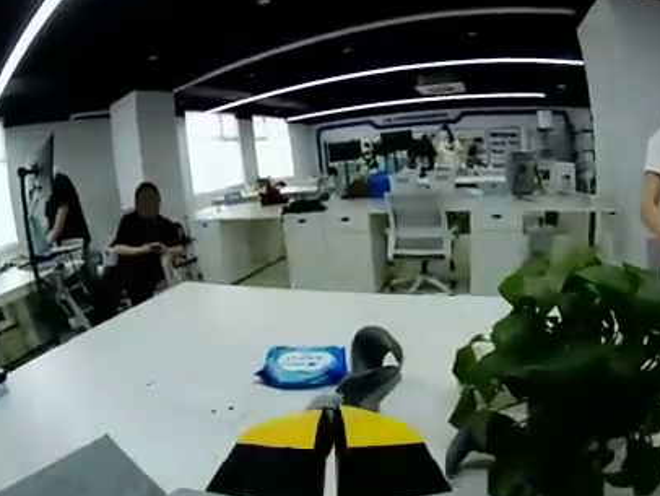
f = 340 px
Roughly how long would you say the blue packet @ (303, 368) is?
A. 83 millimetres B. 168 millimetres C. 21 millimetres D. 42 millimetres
B

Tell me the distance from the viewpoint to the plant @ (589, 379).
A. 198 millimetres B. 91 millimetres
A

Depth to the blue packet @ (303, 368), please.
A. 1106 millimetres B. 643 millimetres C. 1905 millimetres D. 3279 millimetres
B

